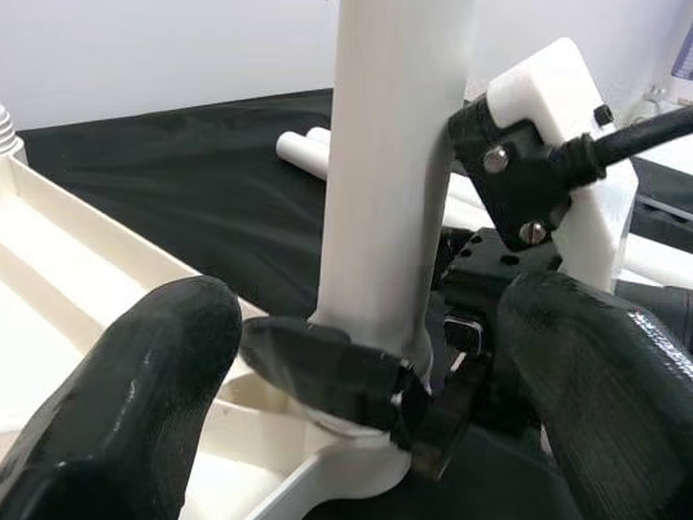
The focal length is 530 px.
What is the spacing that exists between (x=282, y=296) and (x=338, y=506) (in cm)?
12.7

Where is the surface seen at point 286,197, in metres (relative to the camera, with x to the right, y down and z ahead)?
(-0.047, -0.049, 0.409)

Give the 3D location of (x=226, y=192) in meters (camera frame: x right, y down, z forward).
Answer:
(-0.093, -0.052, 0.403)

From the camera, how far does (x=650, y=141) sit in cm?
12.8

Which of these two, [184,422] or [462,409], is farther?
[462,409]

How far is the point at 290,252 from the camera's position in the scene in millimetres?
335

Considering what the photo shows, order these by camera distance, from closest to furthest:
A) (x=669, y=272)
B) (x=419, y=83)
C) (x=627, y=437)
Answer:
(x=627, y=437)
(x=419, y=83)
(x=669, y=272)

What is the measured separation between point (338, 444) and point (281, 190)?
27.2 cm

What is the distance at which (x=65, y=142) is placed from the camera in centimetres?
43.5

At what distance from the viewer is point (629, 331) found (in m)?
0.072

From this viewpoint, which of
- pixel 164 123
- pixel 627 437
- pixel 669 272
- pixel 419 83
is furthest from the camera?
pixel 164 123

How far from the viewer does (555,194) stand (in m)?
0.139

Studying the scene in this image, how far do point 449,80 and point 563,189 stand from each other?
44 mm

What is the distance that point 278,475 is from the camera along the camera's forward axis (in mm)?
199

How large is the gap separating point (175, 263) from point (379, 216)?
139 mm

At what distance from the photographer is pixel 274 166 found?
1.508ft

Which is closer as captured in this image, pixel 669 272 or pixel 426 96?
pixel 426 96

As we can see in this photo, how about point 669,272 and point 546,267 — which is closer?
point 546,267

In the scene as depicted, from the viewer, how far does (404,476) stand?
20.2 centimetres

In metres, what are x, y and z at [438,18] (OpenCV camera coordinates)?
(0.025, -0.064, 0.142)

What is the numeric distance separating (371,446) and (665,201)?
464 millimetres

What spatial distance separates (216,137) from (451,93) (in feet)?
1.257

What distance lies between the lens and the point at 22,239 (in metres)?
0.305
